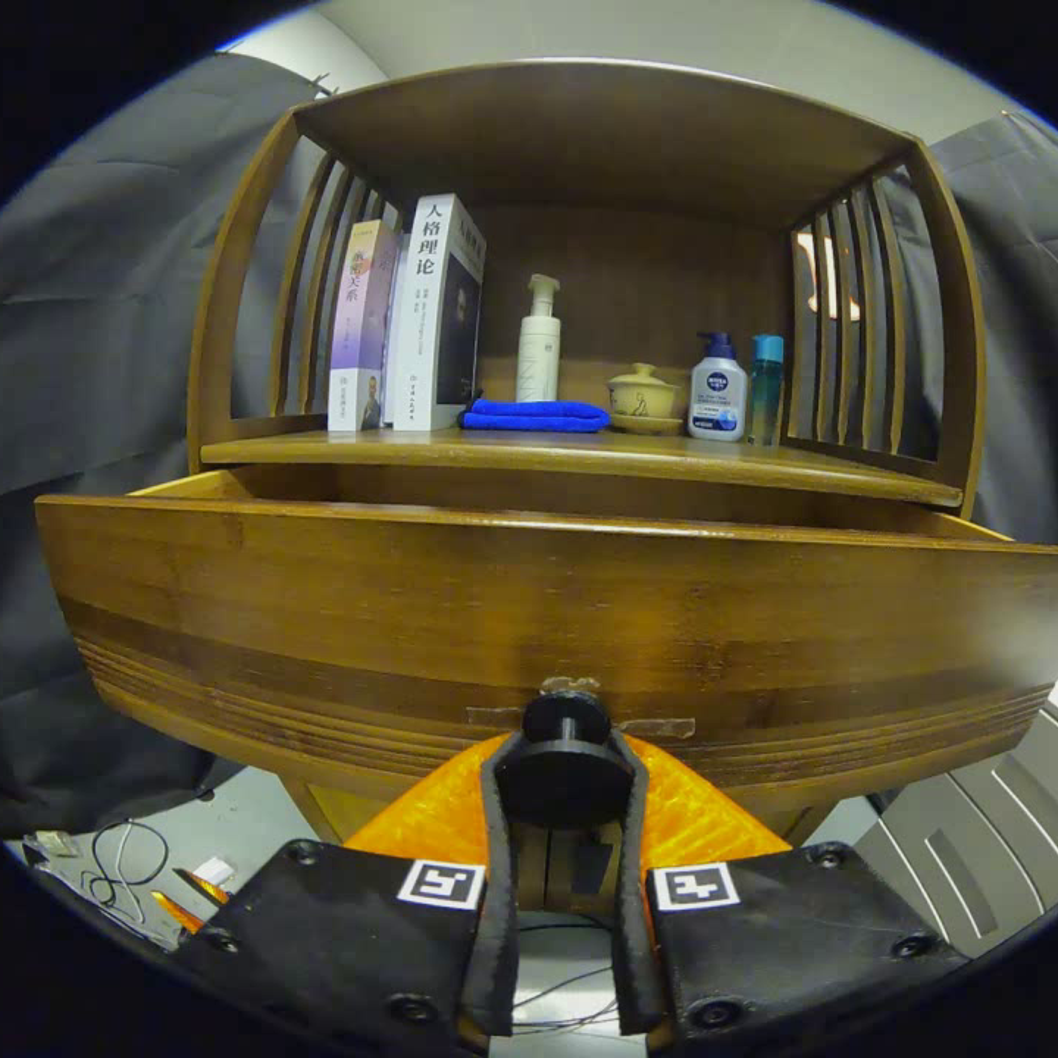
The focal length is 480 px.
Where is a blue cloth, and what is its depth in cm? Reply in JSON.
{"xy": [563, 416], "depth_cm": 43.0}
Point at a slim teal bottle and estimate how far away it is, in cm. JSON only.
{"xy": [766, 372], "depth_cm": 45.0}
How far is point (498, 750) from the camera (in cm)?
12.0
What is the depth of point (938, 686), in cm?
14.3
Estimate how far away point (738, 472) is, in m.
0.253
